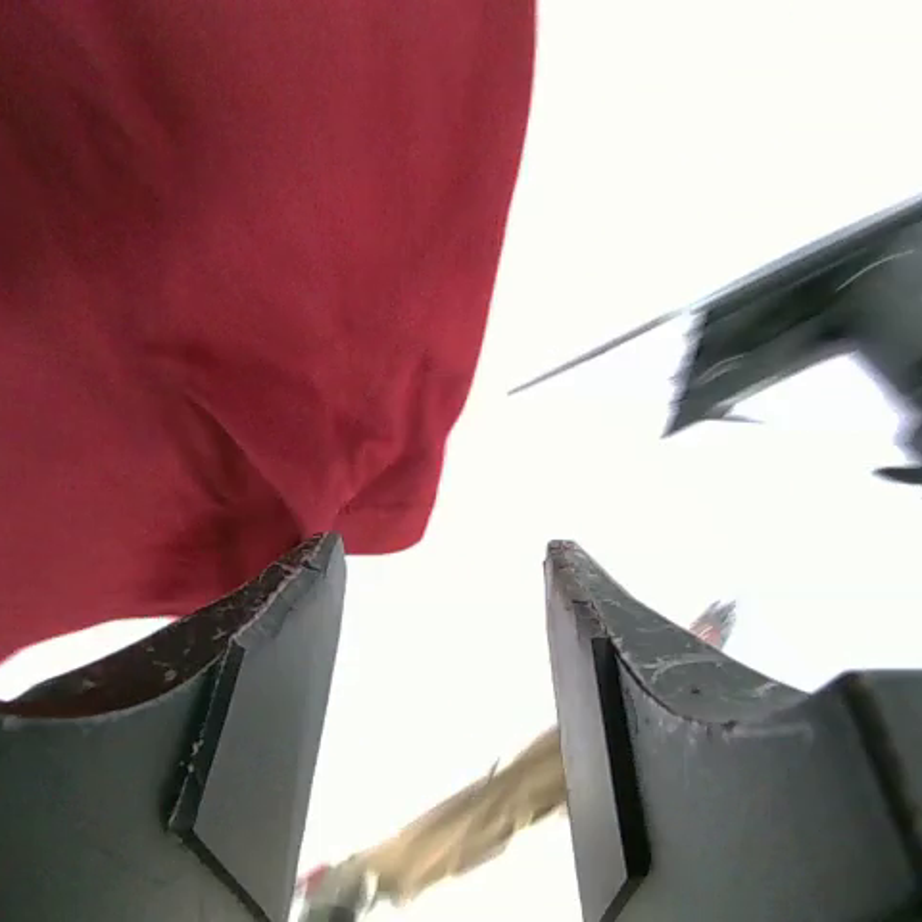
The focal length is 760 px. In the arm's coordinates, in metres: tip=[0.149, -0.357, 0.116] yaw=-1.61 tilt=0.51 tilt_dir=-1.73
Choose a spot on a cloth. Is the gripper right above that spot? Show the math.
Cloth: pixel (156, 291)
Spot straight below the gripper: (272, 270)
Offset right in the picture ≈ -0.029 m
Offset up in the picture ≈ 0.004 m
Picture right, in the arm's axes = (cos(yaw), sin(yaw)) = (cos(-1.61), sin(-1.61)) = (-0.039, -0.999)
Picture up, in the arm's axes = (-sin(yaw), cos(yaw)) = (0.999, -0.039)
Move = offset right × picture right + offset up × picture up = -0.029 × (-0.039, -0.999) + 0.004 × (0.999, -0.039) = (0.005, 0.029) m
Goal = tip + move = (0.149, -0.357) + (0.005, 0.029) = (0.154, -0.328) m
Distance to move = √(0.005² + 0.029²) = 0.029 m
Lined up (within 0.02 m)? 0.029 ≥ 0.02, so no
